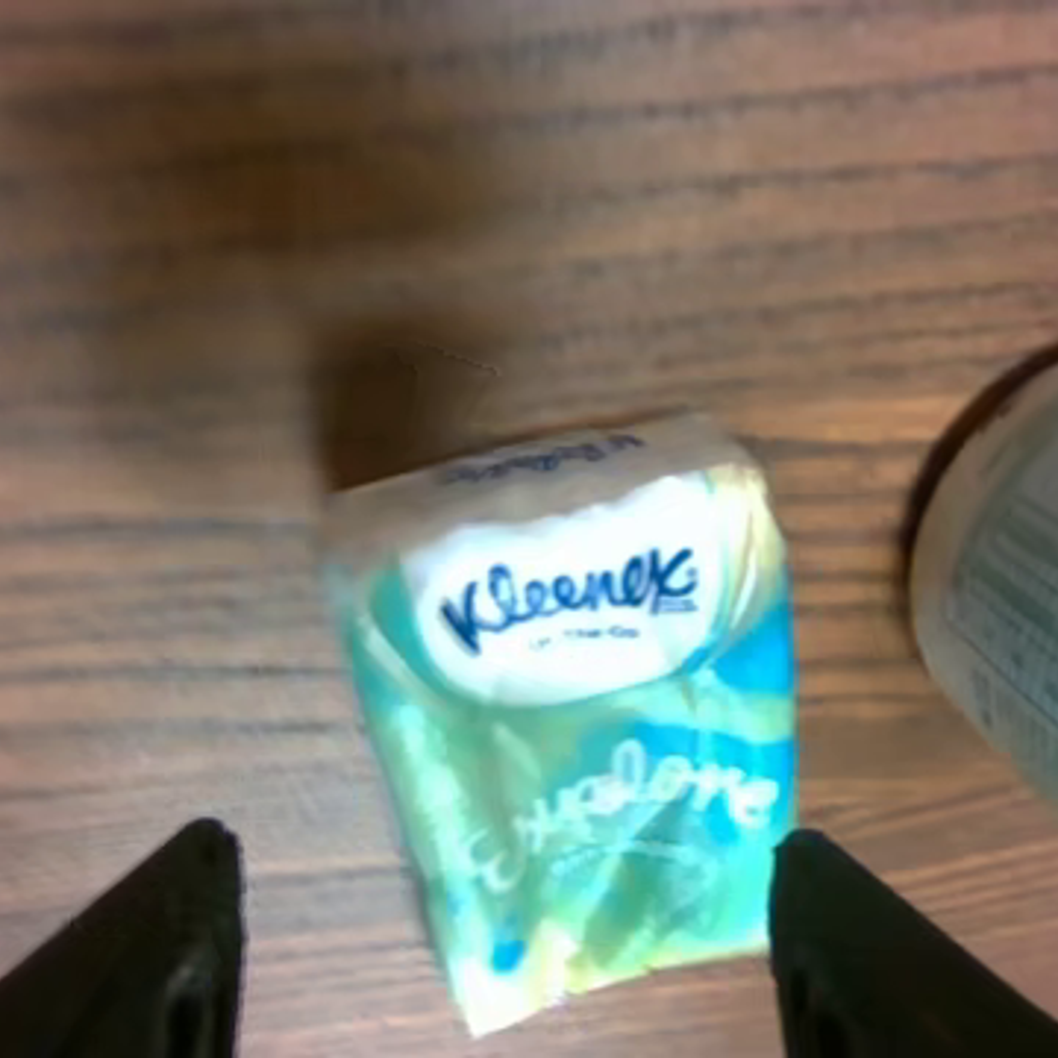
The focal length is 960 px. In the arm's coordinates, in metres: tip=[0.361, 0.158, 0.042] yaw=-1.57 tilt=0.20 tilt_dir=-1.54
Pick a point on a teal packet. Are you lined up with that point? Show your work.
Teal packet: at (556, 574)
Going straight down, the gripper lands at: (496, 743)
Error right in the image ~ 0.007 m
Error up in the image ~ 0.022 m
Image right, in the arm's axes = (cos(yaw), sin(yaw)) = (cos(-1.57), sin(-1.57)) = (0.001, -1.000)
Image up, in the arm's axes = (-sin(yaw), cos(yaw)) = (1.000, 0.001)
Move = error right * image right + error up * image up = 0.007 * (0.001, -1.000) + 0.022 * (1.000, 0.001) = (0.022, -0.007) m
New position = tip + move = (0.361, 0.158) + (0.022, -0.007) = (0.383, 0.151) m
Length of the move = sqrt(0.022**2 + (-0.007)**2) = 0.023 m
Lined up (within 0.02 m)? 0.023 >= 0.02, so no
